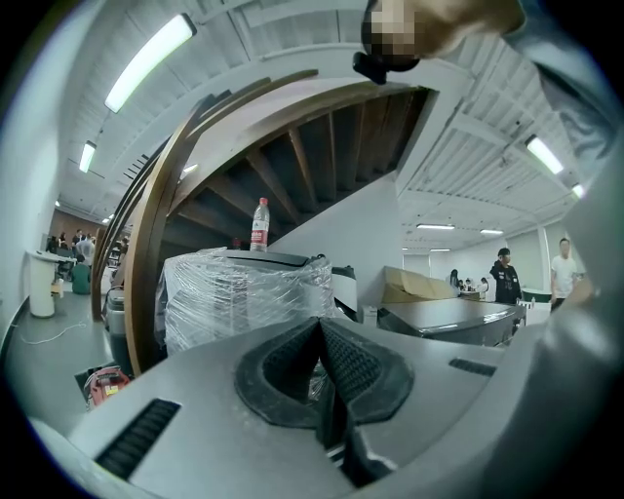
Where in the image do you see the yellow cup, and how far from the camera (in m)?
Not visible.

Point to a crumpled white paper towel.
No crumpled white paper towel visible.

At which pixel can you see a wooden staircase, and how far away, in m?
x=292, y=166, 0.974 m

what is distance of point x=248, y=201 to the camera
Use m. Leave out the unit.
1.101

